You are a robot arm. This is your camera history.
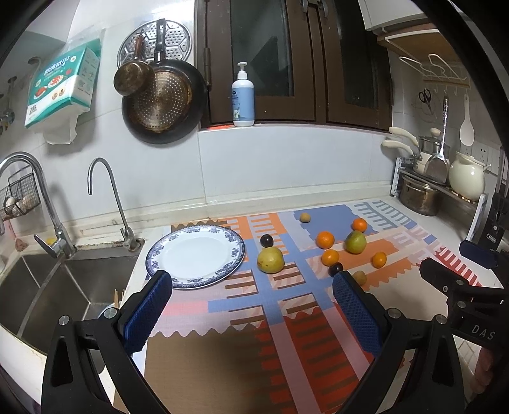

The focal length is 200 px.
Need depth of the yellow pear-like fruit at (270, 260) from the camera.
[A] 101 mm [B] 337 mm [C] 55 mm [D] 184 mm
[B]
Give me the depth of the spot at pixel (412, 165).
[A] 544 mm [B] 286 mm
[A]
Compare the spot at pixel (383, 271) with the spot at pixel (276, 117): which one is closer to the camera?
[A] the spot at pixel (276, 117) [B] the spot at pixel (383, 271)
[B]
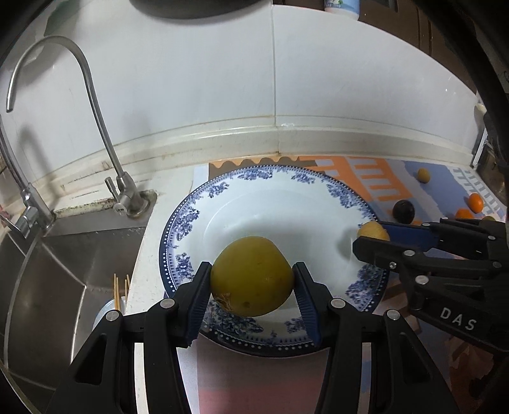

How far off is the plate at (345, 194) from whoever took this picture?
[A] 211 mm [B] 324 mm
[A]
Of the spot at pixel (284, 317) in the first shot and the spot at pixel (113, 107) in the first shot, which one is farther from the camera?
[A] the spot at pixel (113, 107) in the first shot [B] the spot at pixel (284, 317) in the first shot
[A]
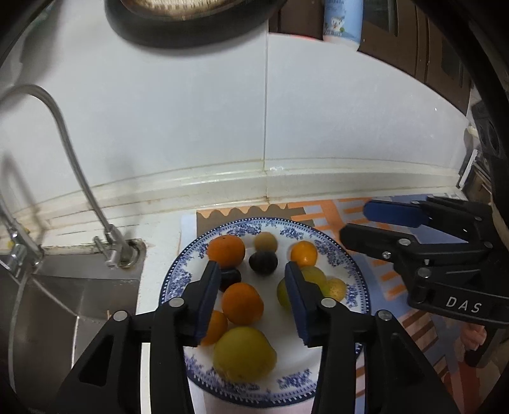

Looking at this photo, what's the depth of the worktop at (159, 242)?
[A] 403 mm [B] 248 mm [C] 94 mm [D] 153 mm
[B]
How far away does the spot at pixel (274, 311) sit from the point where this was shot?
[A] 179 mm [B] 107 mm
[A]
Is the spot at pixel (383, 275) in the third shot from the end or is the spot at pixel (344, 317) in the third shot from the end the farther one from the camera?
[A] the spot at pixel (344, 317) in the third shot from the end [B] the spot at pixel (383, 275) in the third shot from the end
[B]
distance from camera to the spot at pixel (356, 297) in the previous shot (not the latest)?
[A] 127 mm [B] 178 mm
[A]
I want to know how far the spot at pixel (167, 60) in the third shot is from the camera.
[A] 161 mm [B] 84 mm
[A]
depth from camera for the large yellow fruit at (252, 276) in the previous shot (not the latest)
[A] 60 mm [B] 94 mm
[B]
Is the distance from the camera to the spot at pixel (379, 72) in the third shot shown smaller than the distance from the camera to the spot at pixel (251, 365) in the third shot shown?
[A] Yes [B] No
[B]
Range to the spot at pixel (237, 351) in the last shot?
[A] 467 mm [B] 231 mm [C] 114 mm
[C]
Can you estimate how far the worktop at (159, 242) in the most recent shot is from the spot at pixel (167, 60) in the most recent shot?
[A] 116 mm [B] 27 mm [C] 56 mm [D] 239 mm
[D]
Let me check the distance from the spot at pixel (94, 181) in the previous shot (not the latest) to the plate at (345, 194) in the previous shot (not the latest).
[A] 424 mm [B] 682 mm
[A]
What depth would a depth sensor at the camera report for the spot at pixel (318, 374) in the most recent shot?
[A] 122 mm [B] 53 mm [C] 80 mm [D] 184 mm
[A]
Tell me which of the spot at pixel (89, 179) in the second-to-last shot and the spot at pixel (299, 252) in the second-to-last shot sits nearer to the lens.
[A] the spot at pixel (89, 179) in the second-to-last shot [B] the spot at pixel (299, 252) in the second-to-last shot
[B]
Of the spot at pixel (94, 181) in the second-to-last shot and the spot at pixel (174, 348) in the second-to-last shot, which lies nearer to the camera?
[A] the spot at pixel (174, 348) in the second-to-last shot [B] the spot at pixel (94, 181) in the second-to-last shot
[A]
